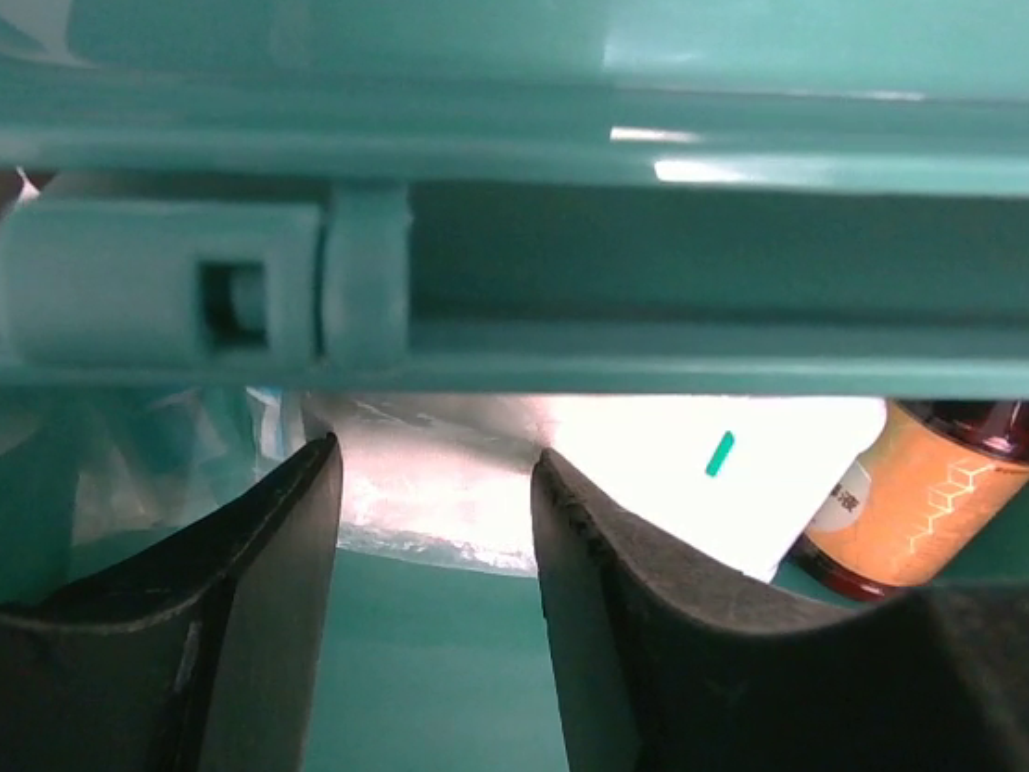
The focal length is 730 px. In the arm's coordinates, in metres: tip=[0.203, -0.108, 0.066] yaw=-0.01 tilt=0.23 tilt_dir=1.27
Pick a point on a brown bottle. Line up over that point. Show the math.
Brown bottle: pixel (946, 461)
Going straight down, the gripper lands at: (429, 417)
Gap right in the picture ≈ 0.123 m
Gap up in the picture ≈ -0.016 m
Picture right, in the arm's axes = (cos(yaw), sin(yaw)) = (cos(-0.01), sin(-0.01)) = (1.000, -0.010)
Picture up, in the arm's axes = (-sin(yaw), cos(yaw)) = (0.010, 1.000)
Move = gap right · picture right + gap up · picture up = 0.123 · (1.000, -0.010) + (-0.016) · (0.010, 1.000) = (0.123, -0.017) m
New position = tip + move = (0.203, -0.108) + (0.123, -0.017) = (0.326, -0.125) m
Length of the move = √(0.123² + (-0.017)²) = 0.124 m
Lined up before the move (within 0.02 m)? 0.124 ≥ 0.02, so no
